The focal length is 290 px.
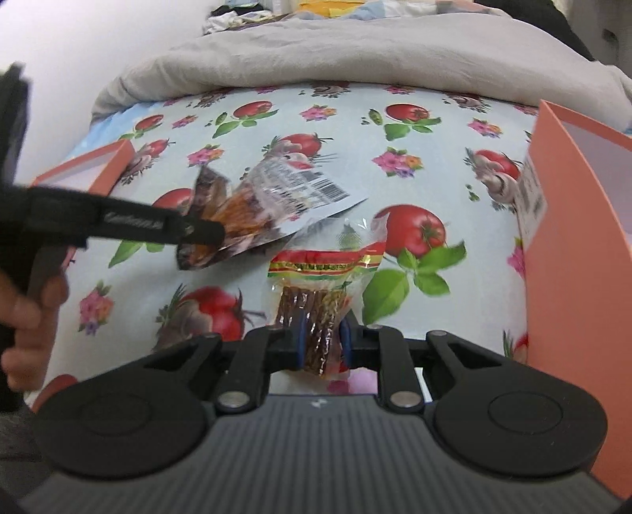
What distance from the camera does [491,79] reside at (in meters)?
0.412

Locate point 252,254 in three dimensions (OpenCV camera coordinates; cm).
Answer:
(-5.7, 0.9, 24.4)

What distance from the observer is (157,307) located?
21.3 centimetres

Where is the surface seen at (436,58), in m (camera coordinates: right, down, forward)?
(0.209, -0.335, 0.424)

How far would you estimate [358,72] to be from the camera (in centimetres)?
47.0

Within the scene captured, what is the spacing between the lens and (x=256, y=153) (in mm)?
359

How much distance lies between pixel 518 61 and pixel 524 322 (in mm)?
533

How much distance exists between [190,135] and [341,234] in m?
0.329

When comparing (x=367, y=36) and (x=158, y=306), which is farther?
(x=367, y=36)

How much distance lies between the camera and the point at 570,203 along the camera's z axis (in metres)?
0.135

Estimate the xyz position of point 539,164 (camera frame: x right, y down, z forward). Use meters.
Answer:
(0.190, -0.068, 0.195)

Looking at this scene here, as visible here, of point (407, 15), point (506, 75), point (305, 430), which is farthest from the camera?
point (407, 15)

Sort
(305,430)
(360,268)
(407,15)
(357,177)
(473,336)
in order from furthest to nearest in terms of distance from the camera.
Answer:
1. (407,15)
2. (357,177)
3. (473,336)
4. (360,268)
5. (305,430)

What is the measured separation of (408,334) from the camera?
0.186m

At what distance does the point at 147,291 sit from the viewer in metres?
0.224

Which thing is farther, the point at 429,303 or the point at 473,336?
the point at 429,303

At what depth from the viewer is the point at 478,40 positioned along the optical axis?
470 mm

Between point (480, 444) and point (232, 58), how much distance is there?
2.167 ft

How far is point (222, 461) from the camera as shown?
0.038m

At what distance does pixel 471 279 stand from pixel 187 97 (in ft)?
2.212

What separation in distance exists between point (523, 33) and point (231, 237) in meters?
0.861

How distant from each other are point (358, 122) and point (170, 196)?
26.8 cm

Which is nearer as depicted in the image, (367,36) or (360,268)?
(360,268)
